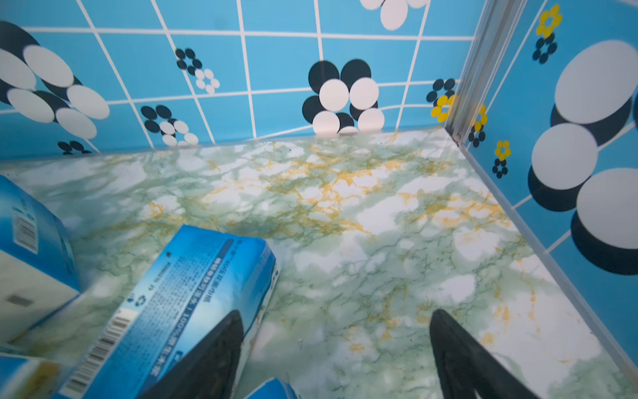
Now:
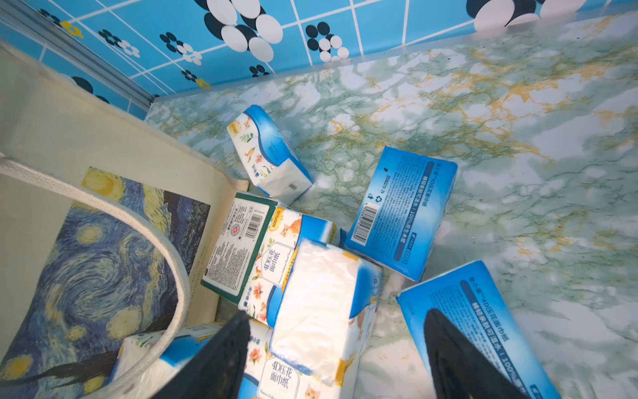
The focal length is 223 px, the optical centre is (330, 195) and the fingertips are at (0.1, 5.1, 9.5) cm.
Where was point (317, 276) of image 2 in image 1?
out of view
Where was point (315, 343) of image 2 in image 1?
out of view
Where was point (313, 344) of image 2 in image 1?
out of view
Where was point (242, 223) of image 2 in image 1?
out of view
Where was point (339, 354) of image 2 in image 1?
out of view
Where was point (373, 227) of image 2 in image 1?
[112, 356]
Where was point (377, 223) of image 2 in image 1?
[122, 346]
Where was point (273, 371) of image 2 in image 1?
out of view
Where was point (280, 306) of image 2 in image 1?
out of view
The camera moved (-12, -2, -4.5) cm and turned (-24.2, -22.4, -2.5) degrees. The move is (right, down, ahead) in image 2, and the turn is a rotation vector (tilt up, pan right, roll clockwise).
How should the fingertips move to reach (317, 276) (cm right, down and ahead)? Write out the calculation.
In image 1: out of view, so can't triangulate
Depth by eye ~ 19.4 cm
Right of the camera ~ -1.2 cm
Down from the camera ~ 6.6 cm
From the fingertips = (right, down, depth) - fingertips = (-1.2, 6.6, 19.4) - (0.1, 5.1, 9.5) = (-1.3, 1.5, 9.9) cm
Between the fingers? no
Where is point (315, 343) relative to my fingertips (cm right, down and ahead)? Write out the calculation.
In image 1: out of view, so can't triangulate
Depth by eye ~ 17.7 cm
Right of the camera ~ -1.3 cm
Down from the camera ~ 11.0 cm
From the fingertips = (right, down, depth) - fingertips = (-1.3, 11.0, 17.7) - (0.1, 5.1, 9.5) = (-1.4, 5.9, 8.2) cm
Between the fingers? no
